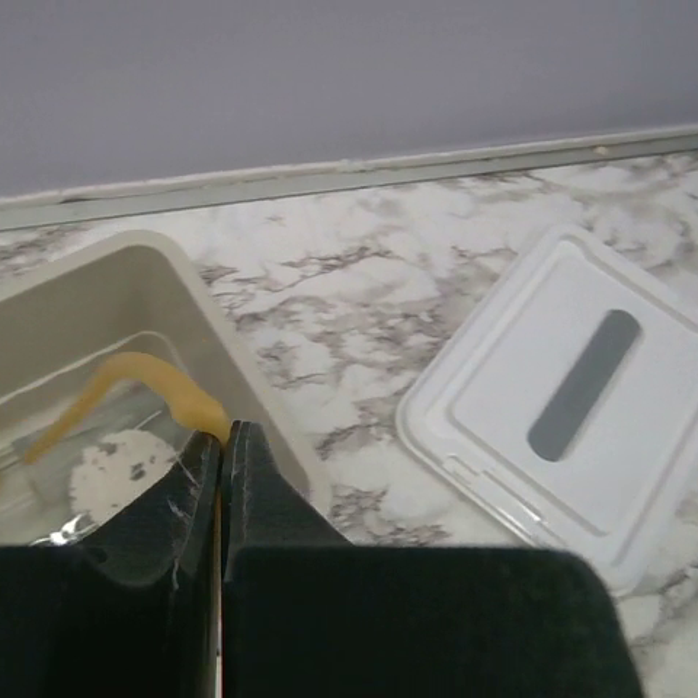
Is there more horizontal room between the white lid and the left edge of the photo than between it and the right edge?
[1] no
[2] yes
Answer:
2
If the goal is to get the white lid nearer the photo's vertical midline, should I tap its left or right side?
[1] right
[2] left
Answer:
1
